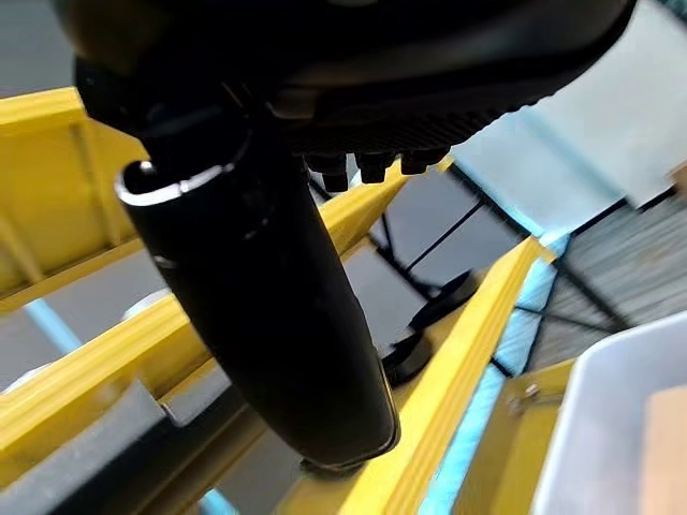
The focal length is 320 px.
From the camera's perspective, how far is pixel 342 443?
82 millimetres

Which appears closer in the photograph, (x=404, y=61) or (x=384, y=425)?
(x=404, y=61)

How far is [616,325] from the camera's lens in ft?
2.449

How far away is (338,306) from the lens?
0.228ft

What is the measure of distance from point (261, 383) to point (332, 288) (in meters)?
0.027

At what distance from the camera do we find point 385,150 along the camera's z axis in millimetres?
71

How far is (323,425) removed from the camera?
0.078 metres

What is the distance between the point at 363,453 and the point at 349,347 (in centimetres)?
3.6

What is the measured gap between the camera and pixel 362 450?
3.33 inches

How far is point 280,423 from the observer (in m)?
0.077

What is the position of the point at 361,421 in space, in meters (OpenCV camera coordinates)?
(0.004, 0.038, 0.080)

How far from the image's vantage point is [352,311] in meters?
0.073

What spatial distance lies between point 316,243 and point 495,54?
0.042m

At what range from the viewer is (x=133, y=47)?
43 mm

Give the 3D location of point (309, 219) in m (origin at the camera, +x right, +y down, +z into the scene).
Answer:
(-0.007, -0.010, 0.065)

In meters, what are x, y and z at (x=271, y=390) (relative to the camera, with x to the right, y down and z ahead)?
(-0.016, 0.028, 0.072)

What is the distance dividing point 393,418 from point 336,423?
0.081ft

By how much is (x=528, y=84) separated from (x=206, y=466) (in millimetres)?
285

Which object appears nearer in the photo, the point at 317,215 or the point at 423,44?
the point at 423,44

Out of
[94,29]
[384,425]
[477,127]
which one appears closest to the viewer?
[94,29]

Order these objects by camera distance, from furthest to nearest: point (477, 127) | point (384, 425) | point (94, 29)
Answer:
point (384, 425), point (477, 127), point (94, 29)

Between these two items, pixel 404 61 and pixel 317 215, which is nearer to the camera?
pixel 404 61

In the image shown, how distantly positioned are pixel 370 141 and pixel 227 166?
29 millimetres
